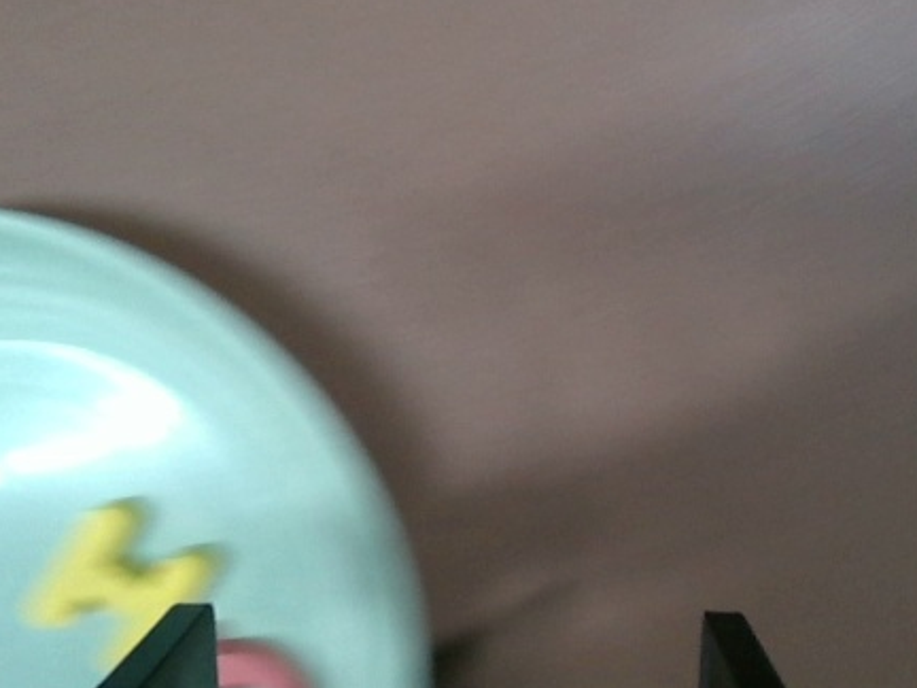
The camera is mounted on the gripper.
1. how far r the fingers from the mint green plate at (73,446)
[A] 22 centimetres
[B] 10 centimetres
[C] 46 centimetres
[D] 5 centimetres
[B] 10 centimetres
